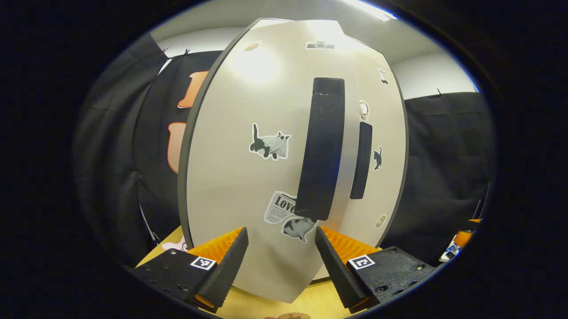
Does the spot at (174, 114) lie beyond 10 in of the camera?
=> Yes.
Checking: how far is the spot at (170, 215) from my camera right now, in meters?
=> 0.583 m.
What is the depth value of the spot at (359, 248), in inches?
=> 3.3 in.
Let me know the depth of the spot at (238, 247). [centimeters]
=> 10.4 cm.
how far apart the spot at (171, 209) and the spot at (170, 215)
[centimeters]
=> 5.7 cm.
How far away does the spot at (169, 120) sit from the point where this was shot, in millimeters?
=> 582 mm.
